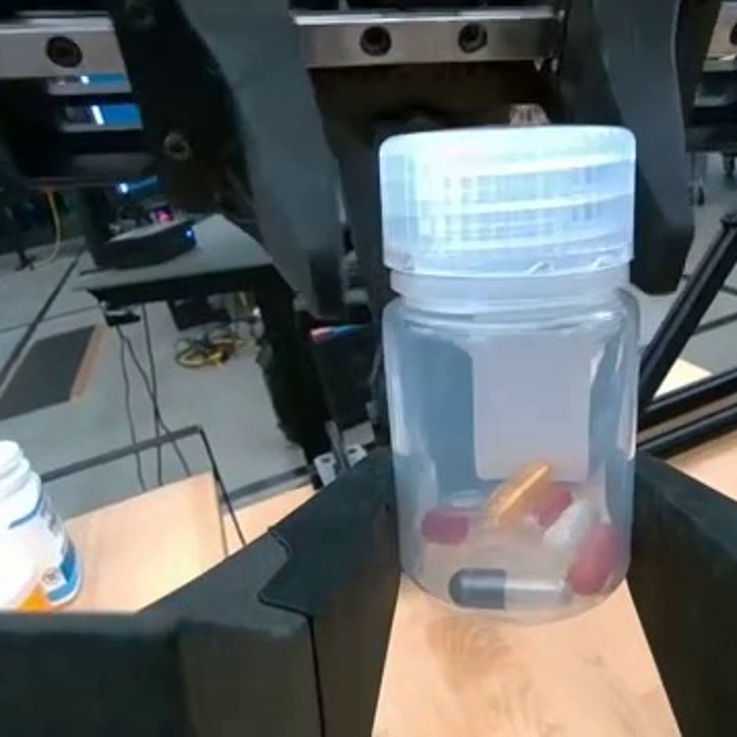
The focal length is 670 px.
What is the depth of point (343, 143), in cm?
16.0
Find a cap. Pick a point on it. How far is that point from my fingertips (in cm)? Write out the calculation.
Where the fingertips would meet: pixel (505, 488), depth: about 11.0 cm
Cap: pixel (508, 199), depth: about 7.4 cm
Ahead = object depth - fingertip depth = 7.4 - 11.0 = -3.6 cm
Right of the fingertips: about -0.3 cm
Down from the fingertips: about -3.8 cm
Straight-line distance = sqrt(ahead^2 + right^2 + down^2) = sqrt((-3.6)^2 + (-0.3)^2 + (-3.8)^2) = 5.2 cm
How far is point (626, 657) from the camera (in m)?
0.427
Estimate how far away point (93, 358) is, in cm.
385.7
